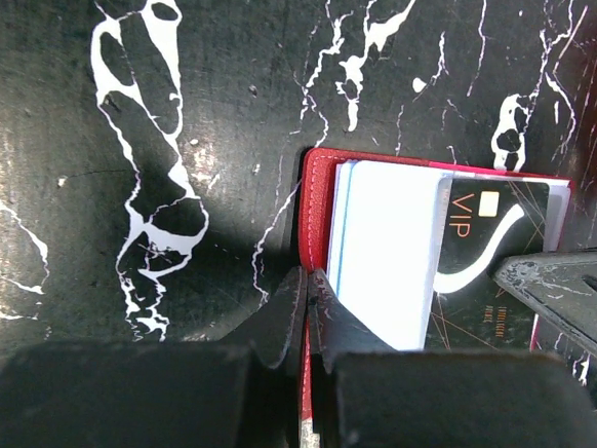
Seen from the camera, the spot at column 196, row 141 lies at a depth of 12.9 cm.
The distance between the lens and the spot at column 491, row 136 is 18.2 cm.
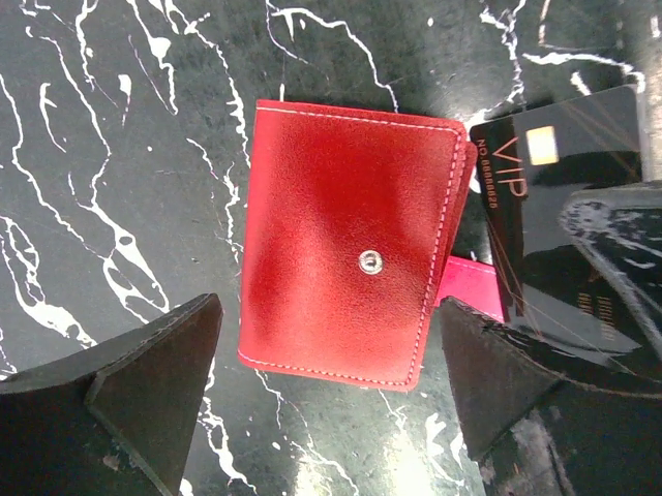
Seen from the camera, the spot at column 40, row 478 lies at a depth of 6.3 cm.
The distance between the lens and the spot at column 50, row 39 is 15.9 cm.
